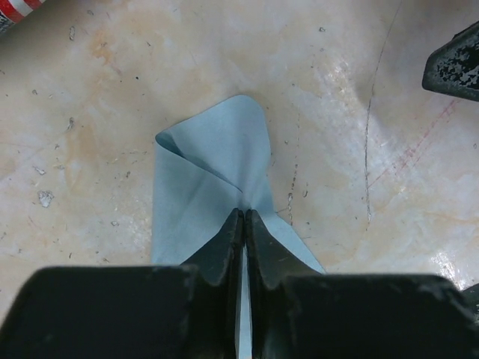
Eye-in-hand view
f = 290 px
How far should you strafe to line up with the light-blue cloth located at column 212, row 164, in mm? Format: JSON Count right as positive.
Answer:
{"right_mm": -17}
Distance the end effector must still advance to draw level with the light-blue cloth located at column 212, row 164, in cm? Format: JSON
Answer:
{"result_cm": 1.9}
